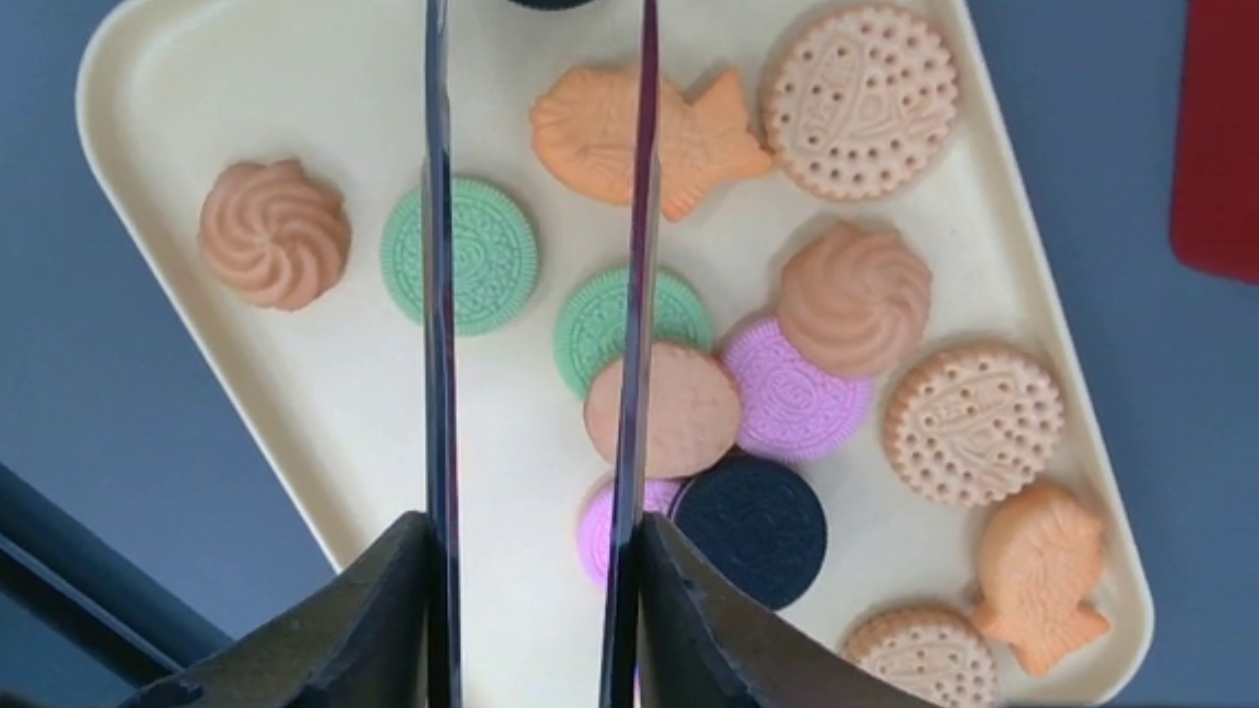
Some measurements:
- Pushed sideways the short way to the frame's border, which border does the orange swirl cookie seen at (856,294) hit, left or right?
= right
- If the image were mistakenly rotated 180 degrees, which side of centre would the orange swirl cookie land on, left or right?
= left
